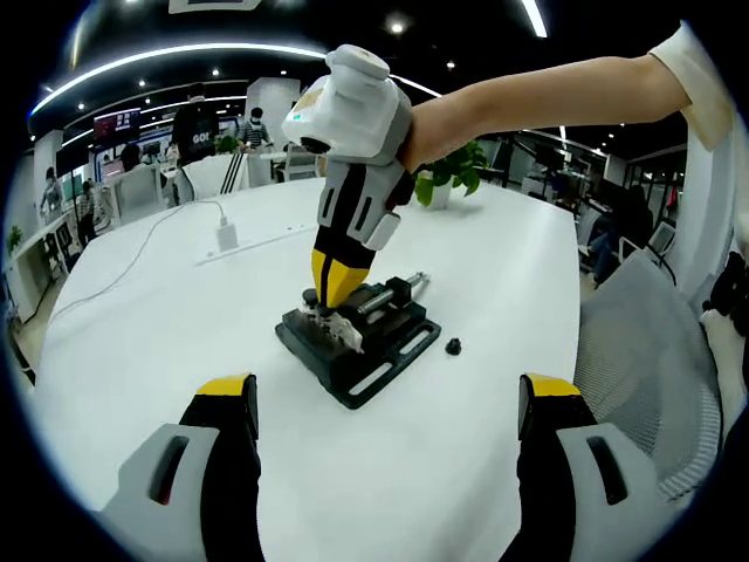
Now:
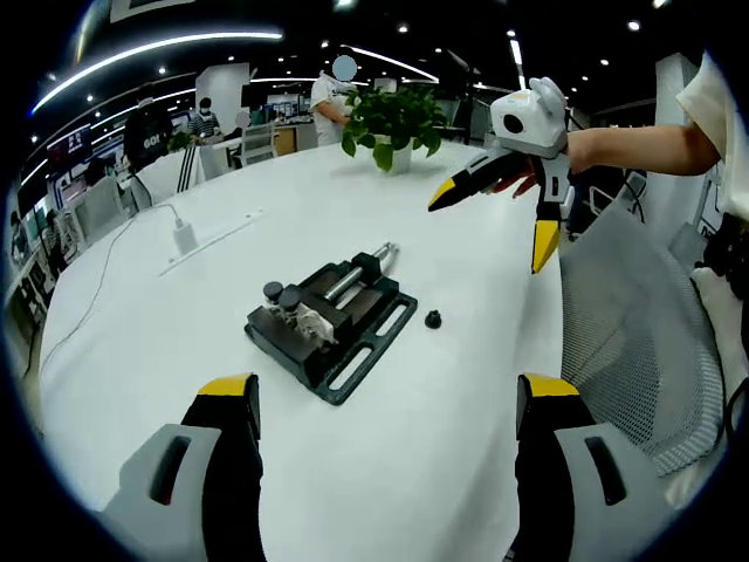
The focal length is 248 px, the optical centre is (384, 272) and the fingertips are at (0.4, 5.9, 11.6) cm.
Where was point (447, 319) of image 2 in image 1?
[466, 348]
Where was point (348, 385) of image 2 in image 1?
[366, 393]
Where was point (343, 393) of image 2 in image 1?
[360, 400]
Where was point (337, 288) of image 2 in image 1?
[370, 305]
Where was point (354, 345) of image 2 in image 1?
[377, 358]
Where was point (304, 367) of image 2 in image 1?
[329, 370]
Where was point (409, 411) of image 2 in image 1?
[421, 425]
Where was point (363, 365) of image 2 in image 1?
[383, 378]
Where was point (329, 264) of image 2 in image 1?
[363, 284]
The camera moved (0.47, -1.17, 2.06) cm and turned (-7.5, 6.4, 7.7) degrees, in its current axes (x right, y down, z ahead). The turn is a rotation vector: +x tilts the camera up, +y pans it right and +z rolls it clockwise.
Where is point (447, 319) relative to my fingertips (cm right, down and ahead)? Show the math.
Match in image 1: (466, 348)
Lens distortion: too large to triangulate
Estimated depth: about 26.4 cm
Right of the camera: about 6.9 cm
Down from the camera: about 5.2 cm
From the fingertips = (right, down, depth) - fingertips = (6.9, 5.2, 26.4) - (0.4, 5.9, 11.6) = (6.5, -0.7, 14.8) cm
If I closed now, would that point be between the fingertips? no
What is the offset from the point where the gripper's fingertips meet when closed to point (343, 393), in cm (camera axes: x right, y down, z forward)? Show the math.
Match in image 1: (360, 400)
Lens distortion: small
Corrected for the turn = (360, 400) rotated by (7.5, -6.4, -7.7) degrees = (348, 366)
Disparity in y = 366 - 393 = -27 px
Pixels from centre = 366 - 272 = 94 px
Depth = (focal length * move down - pixels from centre * move ahead) / disparity = (248 * (-1.17) - 94 * 2.06) / (-27) = (-290.16 - 193.64) / (-27) = -483.8 / (-27) = 17.9 cm
Right of the camera: about -3.3 cm
Down from the camera: about 9.7 cm
From the fingertips = (right, down, depth) - fingertips = (-3.3, 9.7, 17.9) - (0.4, 5.9, 11.6) = (-3.7, 3.8, 6.3) cm
If I closed now, would that point be between the fingertips? no
